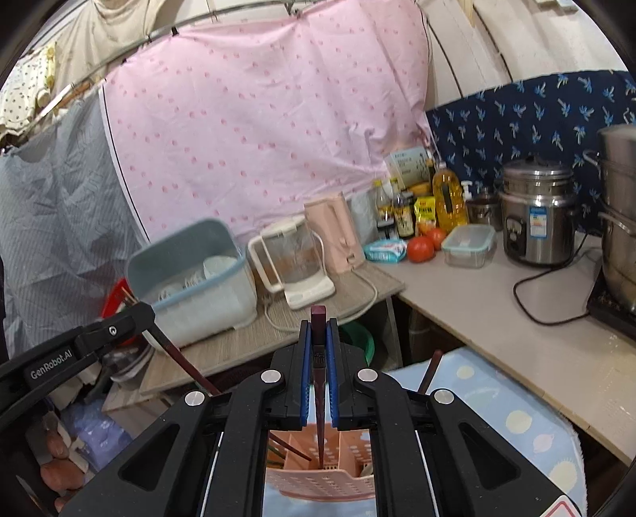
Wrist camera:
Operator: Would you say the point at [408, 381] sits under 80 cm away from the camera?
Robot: Yes.
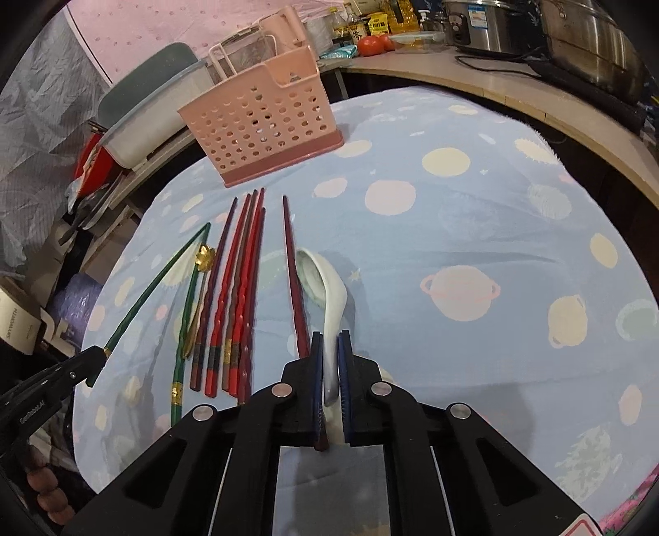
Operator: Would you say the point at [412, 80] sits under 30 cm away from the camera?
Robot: No.
